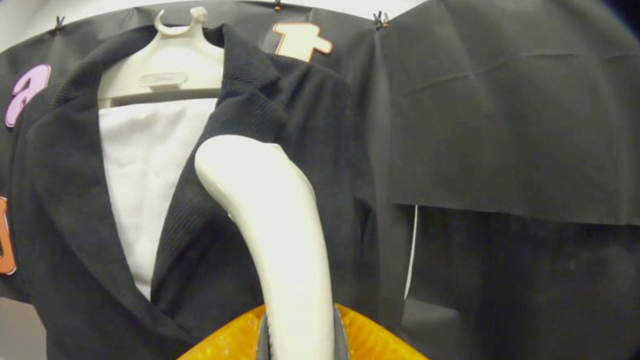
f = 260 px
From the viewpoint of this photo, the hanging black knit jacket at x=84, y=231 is 12.1 centimeters away.
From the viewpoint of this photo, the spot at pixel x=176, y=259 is 15.8 centimeters away.
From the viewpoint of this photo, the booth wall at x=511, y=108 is 41.6 centimeters away.
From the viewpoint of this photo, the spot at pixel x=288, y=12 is 72.3 centimeters away.
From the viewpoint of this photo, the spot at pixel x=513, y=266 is 47.0 centimeters away.
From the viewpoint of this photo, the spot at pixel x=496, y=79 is 43.9 centimeters away.
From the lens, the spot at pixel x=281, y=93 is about 21.8 centimeters away.
